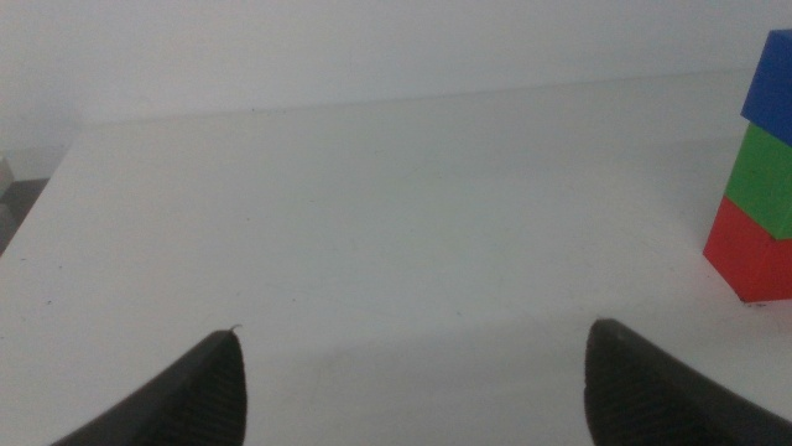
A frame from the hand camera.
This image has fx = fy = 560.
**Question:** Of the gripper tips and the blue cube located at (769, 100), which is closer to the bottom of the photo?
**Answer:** the gripper tips

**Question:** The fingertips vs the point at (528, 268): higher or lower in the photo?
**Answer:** lower

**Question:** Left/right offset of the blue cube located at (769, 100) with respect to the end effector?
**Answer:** right 19.9 cm

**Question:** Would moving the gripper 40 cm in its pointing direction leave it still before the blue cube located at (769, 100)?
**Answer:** no

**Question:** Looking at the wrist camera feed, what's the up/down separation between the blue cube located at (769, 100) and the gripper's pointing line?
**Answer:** up 2.0 cm

